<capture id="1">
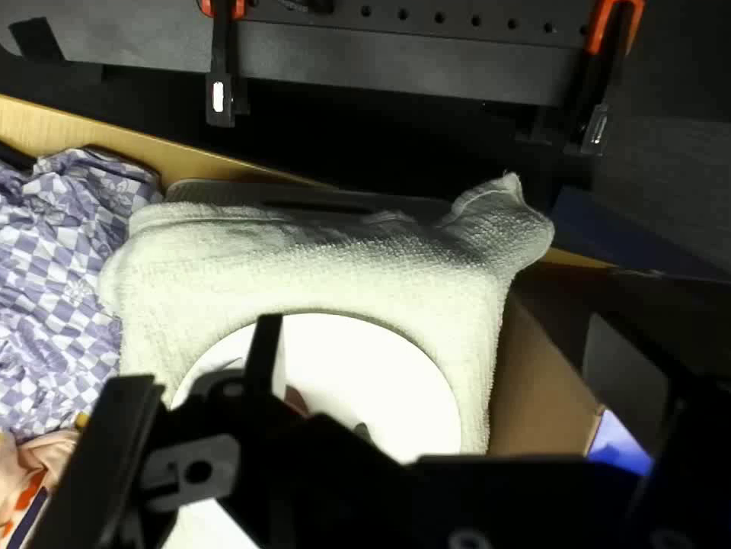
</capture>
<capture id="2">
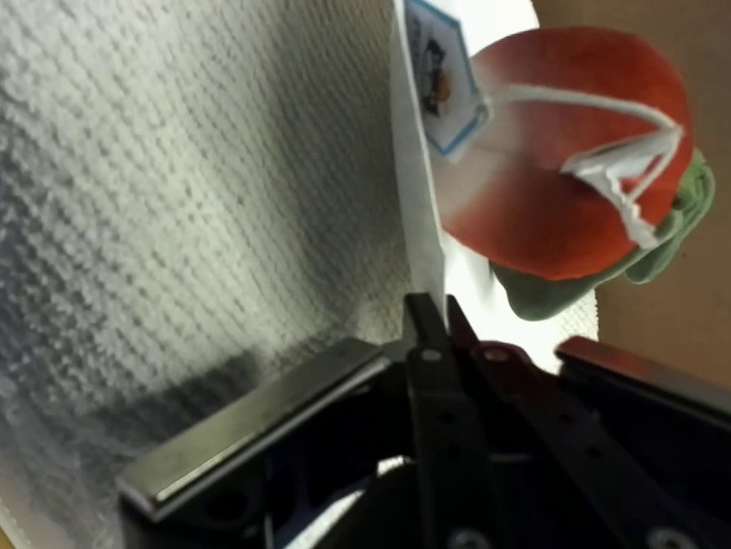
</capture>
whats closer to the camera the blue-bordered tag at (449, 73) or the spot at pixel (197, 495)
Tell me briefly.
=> The spot at pixel (197, 495) is nearer the lens.
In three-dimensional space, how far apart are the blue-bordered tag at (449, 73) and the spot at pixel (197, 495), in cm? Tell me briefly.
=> It's about 12.2cm.
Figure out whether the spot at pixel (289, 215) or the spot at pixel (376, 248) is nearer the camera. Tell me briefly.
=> Pretty sure it's the spot at pixel (289, 215).
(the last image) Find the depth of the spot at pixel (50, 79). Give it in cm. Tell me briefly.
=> It's roughly 9.7cm from the lens.
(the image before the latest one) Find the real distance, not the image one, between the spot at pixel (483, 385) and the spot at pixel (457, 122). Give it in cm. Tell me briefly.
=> ~85.0cm
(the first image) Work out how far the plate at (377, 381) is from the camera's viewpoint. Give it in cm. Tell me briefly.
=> That's 42.0cm.
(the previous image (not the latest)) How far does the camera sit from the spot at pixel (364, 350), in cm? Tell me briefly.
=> Around 40.9cm.
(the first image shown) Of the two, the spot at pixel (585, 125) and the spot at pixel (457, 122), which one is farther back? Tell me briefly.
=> It's the spot at pixel (457, 122).
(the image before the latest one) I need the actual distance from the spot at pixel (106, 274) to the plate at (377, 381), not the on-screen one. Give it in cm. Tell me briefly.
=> They're about 21.4cm apart.
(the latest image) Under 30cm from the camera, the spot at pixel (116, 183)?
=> yep
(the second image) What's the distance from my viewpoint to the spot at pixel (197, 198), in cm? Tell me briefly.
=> 12.4cm.
